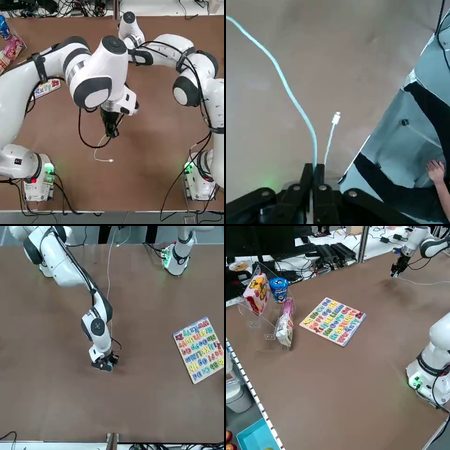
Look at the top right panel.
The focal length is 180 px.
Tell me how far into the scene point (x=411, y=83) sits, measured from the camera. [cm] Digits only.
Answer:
134.2
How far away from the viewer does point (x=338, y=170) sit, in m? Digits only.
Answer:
0.619
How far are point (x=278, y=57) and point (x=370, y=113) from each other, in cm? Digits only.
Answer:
31.1
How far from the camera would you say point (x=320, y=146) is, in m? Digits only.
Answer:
0.570
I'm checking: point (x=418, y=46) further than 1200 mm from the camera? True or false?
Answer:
False.
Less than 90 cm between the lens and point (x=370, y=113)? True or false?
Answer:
True.
